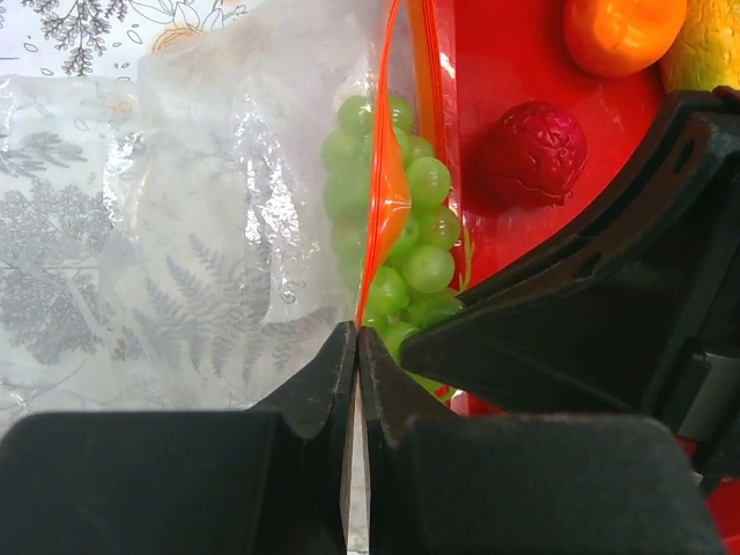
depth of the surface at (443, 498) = 29 mm
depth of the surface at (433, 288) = 165 mm
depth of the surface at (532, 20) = 336 mm
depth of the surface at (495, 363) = 149 mm
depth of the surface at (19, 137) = 258 mm
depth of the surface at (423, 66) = 250 mm
